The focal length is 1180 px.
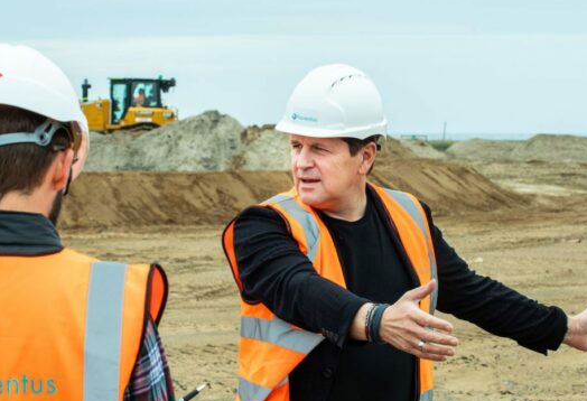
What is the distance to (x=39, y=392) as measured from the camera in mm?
2055

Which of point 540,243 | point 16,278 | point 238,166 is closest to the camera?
point 16,278

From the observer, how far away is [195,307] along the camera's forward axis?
1517 centimetres

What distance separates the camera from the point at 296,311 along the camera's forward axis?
3.09 meters

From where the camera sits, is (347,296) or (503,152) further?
(503,152)

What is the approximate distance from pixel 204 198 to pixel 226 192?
0.73 meters

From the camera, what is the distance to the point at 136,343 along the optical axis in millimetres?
2082

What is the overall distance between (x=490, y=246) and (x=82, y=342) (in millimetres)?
19546

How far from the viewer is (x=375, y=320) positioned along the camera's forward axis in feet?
9.57

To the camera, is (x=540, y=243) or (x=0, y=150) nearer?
(x=0, y=150)

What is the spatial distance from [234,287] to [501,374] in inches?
249

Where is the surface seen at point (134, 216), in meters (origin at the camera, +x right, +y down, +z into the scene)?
(-3.27, 0.34, 24.48)

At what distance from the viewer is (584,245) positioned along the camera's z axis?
68.7 feet

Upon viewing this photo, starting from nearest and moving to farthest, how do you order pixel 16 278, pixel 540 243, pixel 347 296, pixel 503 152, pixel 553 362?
pixel 16 278
pixel 347 296
pixel 553 362
pixel 540 243
pixel 503 152

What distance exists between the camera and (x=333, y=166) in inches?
137

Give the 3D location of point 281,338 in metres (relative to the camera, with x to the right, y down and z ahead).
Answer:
(-0.03, 0.38, 3.22)

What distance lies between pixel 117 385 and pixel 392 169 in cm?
2819

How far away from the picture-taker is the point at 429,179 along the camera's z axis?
3006cm

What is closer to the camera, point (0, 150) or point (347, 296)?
point (0, 150)

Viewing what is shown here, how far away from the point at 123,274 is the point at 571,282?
50.5 ft

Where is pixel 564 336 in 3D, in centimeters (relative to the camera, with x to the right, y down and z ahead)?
(84, 42, 366)

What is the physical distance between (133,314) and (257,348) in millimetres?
1231

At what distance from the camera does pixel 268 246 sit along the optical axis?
324cm
